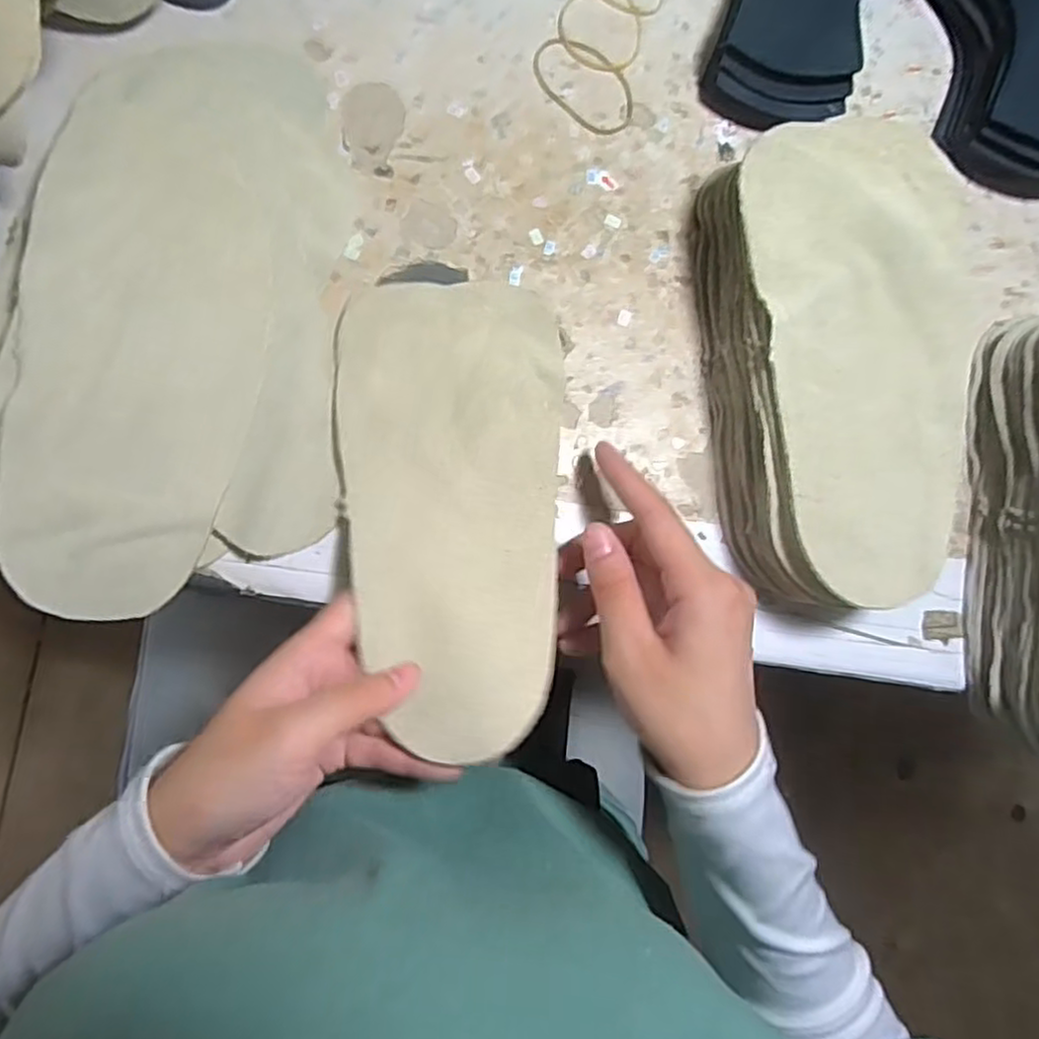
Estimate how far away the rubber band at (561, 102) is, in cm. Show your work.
Edges: (539, 47), (630, 122)
Physical span ~ 5.8 cm
Span in the image = sqrt((630 - 539)**2 + (122 - 47)**2) = 118 px
Focal length ~ 710 px
Depth = focal length * physical span / span in the image = 710 * 5.8 / 118 = 34.9 cm
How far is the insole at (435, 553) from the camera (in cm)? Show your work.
Edges: (448, 285), (448, 764)
Physical span ~ 20.5 cm
Span in the image = 764 - 285 = 479 px
Depth = focal length * physical span / span in the image = 710 * 20.5 / 479 = 30.4 cm
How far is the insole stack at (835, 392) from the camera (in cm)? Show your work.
Edges: (823, 122), (874, 608)
Physical span ~ 22.5 cm
Span in the image = sqrt((874 - 823)**2 + (608 - 122)**2) = 489 px
Depth = focal length * physical span / span in the image = 710 * 22.5 / 489 = 32.7 cm
